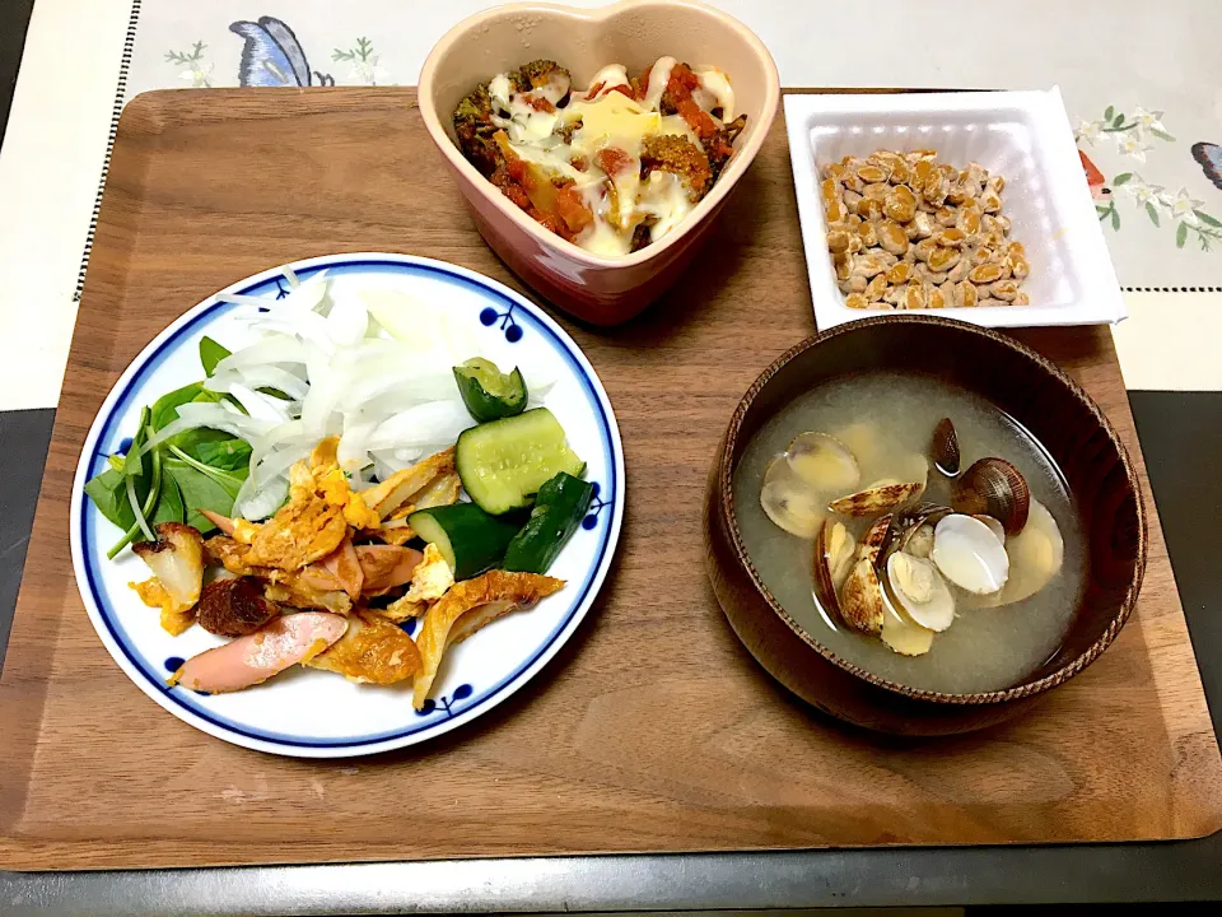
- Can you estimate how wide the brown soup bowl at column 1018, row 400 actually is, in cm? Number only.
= 12.3
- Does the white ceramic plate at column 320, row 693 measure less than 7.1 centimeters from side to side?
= Nope.
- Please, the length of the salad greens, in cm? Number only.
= 8.0
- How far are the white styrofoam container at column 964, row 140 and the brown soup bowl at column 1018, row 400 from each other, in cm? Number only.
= 14.5
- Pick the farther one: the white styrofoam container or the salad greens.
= white styrofoam container
